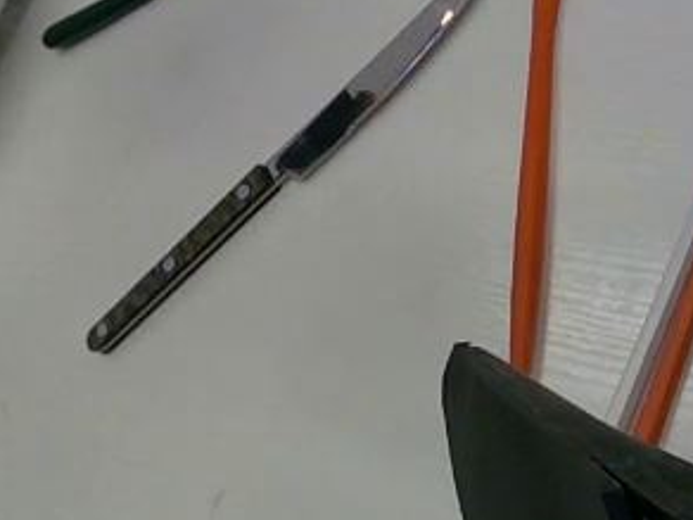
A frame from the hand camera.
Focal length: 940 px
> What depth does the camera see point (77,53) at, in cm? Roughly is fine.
The camera is 47 centimeters from point (77,53).
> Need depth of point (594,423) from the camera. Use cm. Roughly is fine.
About 11 centimeters from the camera.
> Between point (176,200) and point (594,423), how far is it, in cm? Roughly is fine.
It comes to 30 centimeters.
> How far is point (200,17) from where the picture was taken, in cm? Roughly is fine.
Around 41 centimeters.
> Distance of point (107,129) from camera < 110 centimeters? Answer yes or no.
Yes.
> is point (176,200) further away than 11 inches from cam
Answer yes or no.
Yes.
